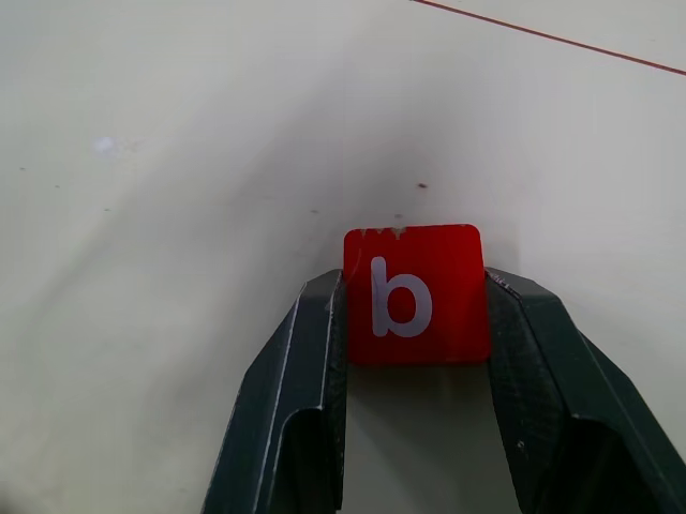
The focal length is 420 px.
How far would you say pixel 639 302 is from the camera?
93 mm

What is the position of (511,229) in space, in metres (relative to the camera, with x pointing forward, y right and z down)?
(0.103, 0.042, -0.007)

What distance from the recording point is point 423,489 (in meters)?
0.081

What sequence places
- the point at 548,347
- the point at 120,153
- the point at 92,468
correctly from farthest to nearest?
1. the point at 120,153
2. the point at 92,468
3. the point at 548,347

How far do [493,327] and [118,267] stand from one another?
9.5 cm

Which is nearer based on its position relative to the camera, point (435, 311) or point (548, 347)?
point (548, 347)

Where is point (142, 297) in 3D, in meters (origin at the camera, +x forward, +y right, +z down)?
(0.107, -0.050, 0.010)

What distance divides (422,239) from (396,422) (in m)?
0.041

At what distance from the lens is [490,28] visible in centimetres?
13.4

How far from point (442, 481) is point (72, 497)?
0.076m

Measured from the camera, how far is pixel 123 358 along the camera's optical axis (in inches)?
3.95

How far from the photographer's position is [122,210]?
120 mm

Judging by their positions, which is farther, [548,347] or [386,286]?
[386,286]

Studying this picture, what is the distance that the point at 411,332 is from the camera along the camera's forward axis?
0.091 metres

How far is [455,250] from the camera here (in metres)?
0.096

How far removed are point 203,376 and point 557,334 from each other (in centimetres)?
7.4

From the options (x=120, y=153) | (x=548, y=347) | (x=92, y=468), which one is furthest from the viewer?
(x=120, y=153)

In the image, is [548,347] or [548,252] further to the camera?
[548,252]

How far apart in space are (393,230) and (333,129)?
4.2 cm

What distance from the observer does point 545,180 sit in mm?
108

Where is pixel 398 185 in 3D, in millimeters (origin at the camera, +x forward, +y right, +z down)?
(112, 16, -19)

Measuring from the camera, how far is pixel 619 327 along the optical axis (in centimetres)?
9.0
